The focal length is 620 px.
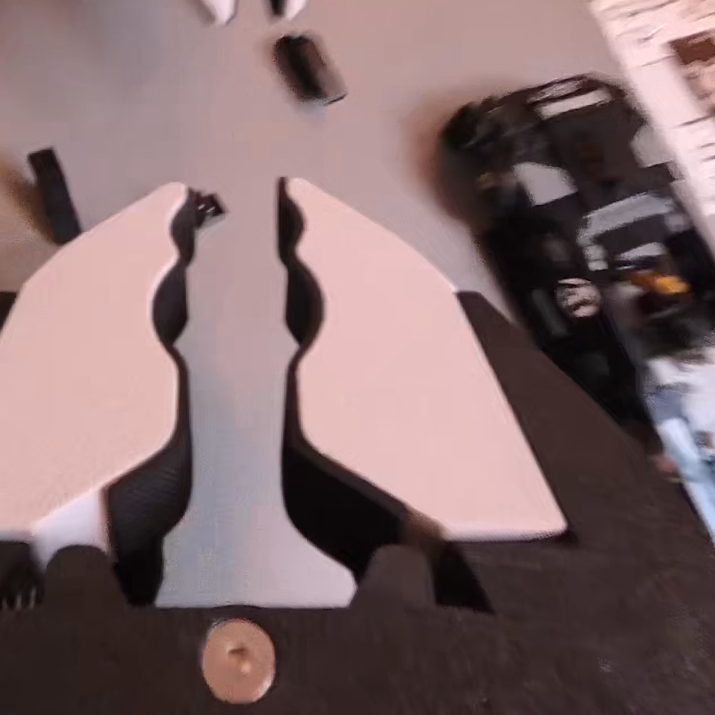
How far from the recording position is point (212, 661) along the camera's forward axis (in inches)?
2.18

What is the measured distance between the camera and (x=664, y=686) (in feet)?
0.211

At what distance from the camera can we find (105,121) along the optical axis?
0.576 ft

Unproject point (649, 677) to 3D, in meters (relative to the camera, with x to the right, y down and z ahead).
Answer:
(0.023, 0.025, 0.065)

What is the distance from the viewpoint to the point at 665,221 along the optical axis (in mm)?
228

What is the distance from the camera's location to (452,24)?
24.3 centimetres

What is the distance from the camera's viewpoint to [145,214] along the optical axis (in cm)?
10.5

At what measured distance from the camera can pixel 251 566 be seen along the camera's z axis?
17.9cm

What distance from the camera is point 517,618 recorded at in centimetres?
6.6

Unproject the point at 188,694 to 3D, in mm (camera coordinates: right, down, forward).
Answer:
(-14, 25, 52)

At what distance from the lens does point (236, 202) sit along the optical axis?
19.1 centimetres
